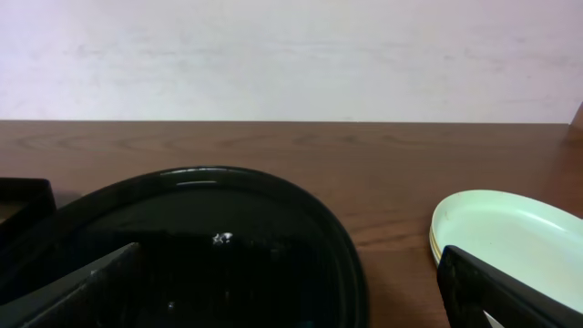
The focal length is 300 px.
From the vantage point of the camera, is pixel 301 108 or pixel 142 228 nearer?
pixel 142 228

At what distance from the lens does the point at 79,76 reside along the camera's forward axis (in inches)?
22.80

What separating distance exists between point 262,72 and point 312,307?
0.432 meters

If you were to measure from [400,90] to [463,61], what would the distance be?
0.407 feet

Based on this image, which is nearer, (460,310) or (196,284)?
(460,310)

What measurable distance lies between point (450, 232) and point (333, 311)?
0.537ft

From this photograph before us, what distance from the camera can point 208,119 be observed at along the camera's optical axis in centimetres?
61.5

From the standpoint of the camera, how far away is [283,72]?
0.562m

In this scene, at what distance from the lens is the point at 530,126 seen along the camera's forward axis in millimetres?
599

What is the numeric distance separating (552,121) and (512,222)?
433 mm

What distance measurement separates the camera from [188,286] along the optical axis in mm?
274

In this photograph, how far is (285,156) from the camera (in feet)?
1.617

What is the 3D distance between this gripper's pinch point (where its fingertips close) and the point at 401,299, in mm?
219

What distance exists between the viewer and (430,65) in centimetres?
56.2

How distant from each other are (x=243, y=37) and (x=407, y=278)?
46.0 cm

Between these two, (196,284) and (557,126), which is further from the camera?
(557,126)

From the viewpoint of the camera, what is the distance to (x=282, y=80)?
570 mm

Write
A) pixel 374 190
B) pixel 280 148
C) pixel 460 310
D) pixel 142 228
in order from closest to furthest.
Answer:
pixel 460 310, pixel 142 228, pixel 374 190, pixel 280 148

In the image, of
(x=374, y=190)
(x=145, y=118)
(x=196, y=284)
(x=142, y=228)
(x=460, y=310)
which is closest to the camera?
(x=460, y=310)

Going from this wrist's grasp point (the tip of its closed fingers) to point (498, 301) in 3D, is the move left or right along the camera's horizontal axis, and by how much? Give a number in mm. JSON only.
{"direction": "right", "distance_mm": 53}

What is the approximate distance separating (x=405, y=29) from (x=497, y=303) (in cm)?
55.6

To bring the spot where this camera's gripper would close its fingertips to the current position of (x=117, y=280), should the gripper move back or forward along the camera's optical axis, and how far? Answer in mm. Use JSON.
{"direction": "back", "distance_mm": 21}

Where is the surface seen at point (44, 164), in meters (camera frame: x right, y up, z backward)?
(-0.391, -0.003, -0.467)

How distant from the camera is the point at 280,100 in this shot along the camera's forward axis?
0.591 meters

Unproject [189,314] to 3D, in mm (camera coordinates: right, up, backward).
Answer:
(-84, -130, -250)

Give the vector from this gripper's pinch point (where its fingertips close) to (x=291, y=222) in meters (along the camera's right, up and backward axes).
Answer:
(0.003, -0.036, -0.253)

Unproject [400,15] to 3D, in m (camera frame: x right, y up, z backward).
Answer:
(0.197, 0.261, -0.518)
